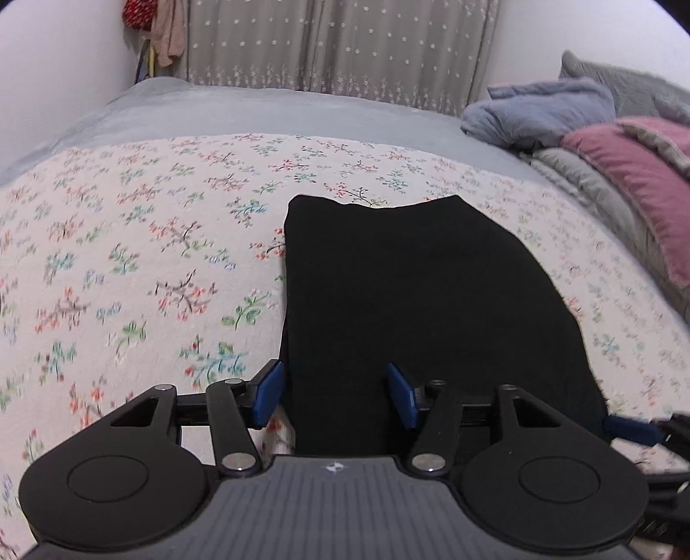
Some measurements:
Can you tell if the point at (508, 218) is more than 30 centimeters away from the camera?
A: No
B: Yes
B
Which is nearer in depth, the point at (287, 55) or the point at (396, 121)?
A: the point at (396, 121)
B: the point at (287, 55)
A
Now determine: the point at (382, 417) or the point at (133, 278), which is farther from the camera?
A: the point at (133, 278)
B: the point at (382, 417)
A
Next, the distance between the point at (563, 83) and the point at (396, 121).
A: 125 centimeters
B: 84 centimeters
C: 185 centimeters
B
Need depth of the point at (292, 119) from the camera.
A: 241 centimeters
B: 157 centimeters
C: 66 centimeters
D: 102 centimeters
C
